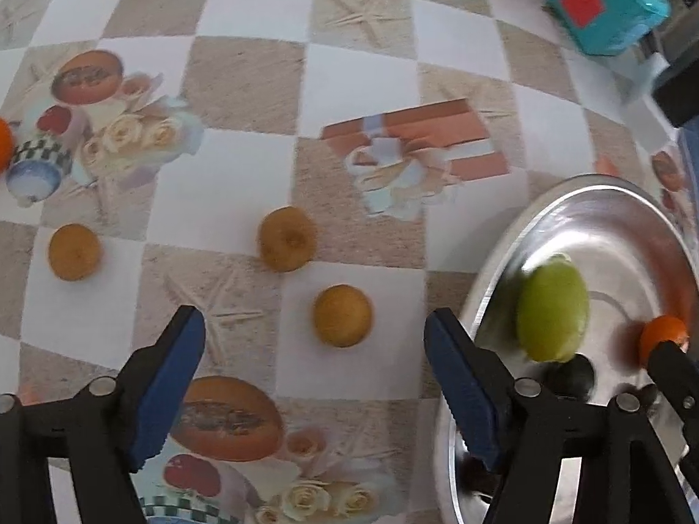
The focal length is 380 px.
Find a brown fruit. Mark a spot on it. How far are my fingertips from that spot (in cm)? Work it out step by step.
Where the fingertips would meet: at (310, 308), depth ≈ 13.1 cm
Brown fruit: at (343, 315), depth ≈ 14.3 cm
Forward = object depth - fingertip depth = 14.3 - 13.1 = 1.2 cm
Right of the fingertips ≈ 1.3 cm
Down from the fingertips ≈ 0.7 cm
Straight-line distance = sqrt(forward^2 + right^2 + down^2) = sqrt(1.2^2 + 1.3^2 + 0.7^2) = 1.9 cm
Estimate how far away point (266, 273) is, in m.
0.167
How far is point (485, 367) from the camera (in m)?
0.077
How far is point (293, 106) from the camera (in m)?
0.192
